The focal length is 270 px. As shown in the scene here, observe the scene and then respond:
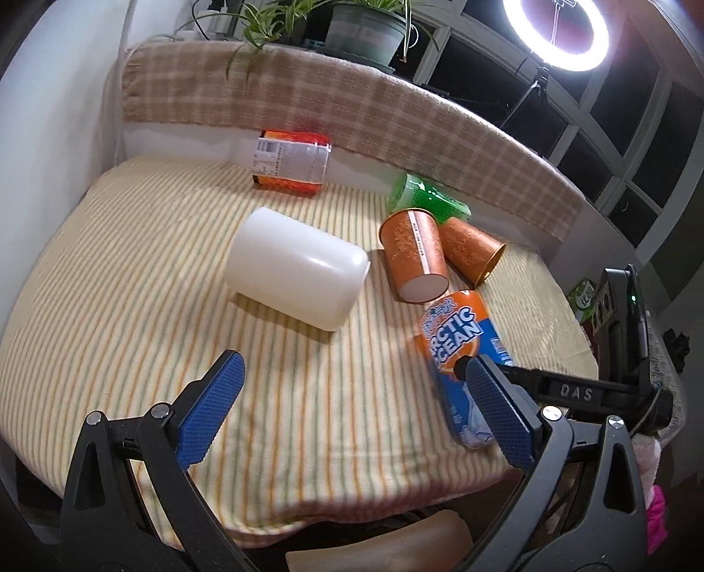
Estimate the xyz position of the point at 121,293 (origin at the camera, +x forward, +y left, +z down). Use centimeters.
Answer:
(17.7, 20.6, 1.2)

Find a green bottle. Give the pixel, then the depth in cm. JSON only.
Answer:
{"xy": [427, 198], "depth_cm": 37.7}

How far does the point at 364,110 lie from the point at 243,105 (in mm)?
171

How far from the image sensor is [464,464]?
175 mm

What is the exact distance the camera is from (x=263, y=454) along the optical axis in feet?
0.47

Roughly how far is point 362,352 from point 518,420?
17.2 centimetres

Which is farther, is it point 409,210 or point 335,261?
point 409,210

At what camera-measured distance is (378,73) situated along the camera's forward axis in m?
0.30

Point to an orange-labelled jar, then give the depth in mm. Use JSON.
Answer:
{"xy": [292, 162], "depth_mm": 315}

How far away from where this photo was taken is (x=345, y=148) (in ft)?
1.19

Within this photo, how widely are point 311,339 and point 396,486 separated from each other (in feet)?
0.45

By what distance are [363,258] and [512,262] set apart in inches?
16.12

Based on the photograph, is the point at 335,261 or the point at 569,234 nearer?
the point at 335,261

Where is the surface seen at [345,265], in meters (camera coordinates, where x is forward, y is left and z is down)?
(0.192, 0.005, -0.010)

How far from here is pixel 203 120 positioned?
0.31m

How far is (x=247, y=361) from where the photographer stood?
18.7cm

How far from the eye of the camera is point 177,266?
0.720 ft

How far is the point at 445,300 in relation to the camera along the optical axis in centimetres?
22.6

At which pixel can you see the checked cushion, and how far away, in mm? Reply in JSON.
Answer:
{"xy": [352, 105], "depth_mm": 319}

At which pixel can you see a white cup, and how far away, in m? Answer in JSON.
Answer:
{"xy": [297, 268], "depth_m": 0.184}

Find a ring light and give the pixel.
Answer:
(554, 31)

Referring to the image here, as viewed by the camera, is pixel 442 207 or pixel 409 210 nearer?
pixel 409 210
